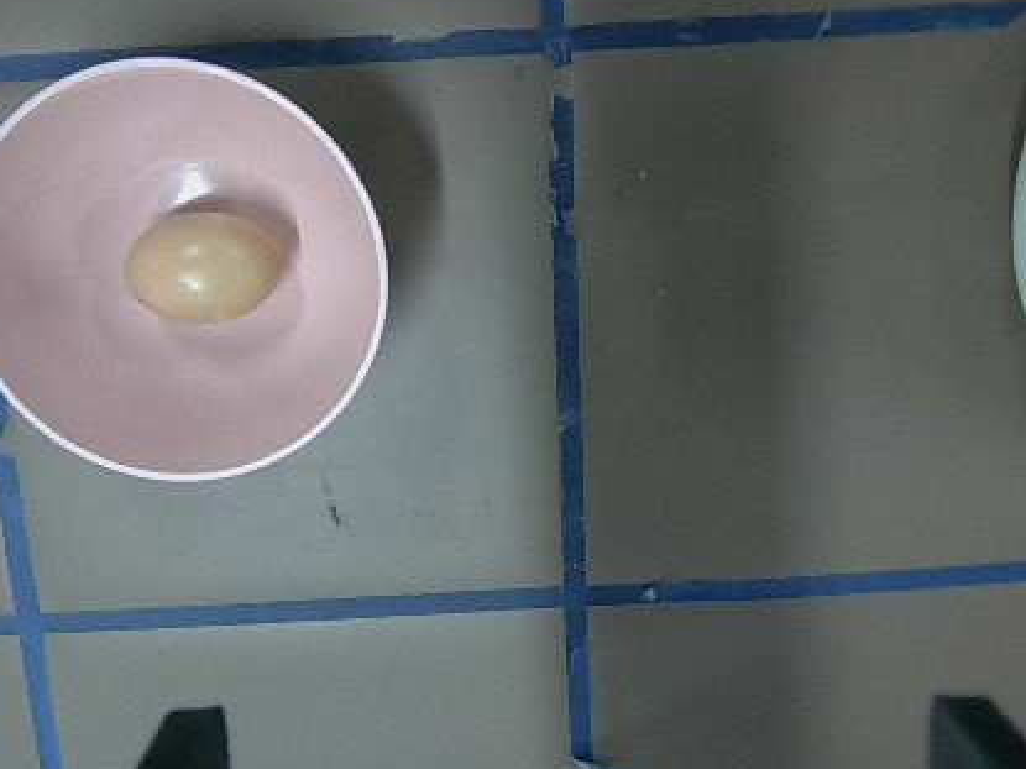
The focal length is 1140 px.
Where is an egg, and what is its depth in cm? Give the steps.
Pixel: (203, 268)
Edges: (124, 268), (283, 268)
Size in the image = 283 - 124 = 159 px
Physical size ~ 5.8 cm
Depth = focal length * physical size / size in the image = 1140 * 5.8 / 159 = 41.6 cm
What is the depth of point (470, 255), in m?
0.463
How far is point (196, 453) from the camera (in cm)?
42.1
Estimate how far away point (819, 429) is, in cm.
48.1
